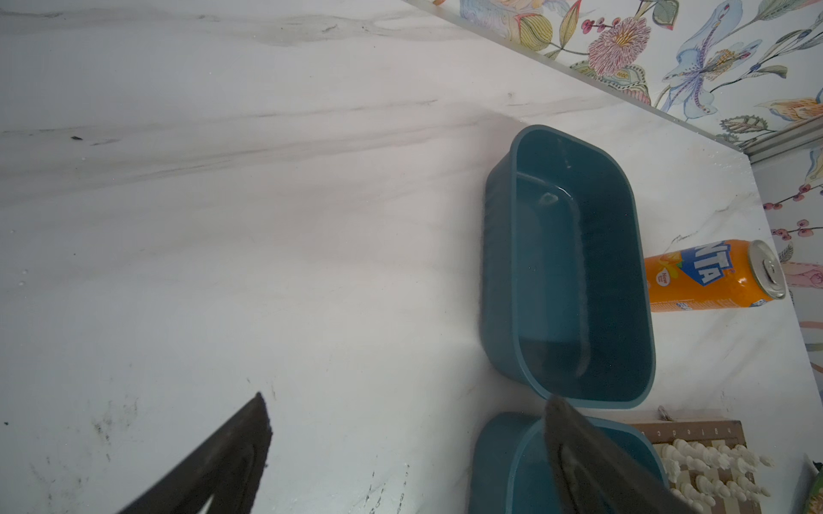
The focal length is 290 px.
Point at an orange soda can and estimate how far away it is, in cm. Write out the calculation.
Location: (727, 273)
Opposite edges: (713, 242), (718, 308)
Span in the image = √((718 − 713)² + (308 − 242)²) = 66 px
Real span ≈ 6.5 cm
Depth = focal length × real span ÷ span in the image = 290 × 6.5 ÷ 66 = 28.6 cm
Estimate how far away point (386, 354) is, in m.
0.252
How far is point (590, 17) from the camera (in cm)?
42.3
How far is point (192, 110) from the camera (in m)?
0.245
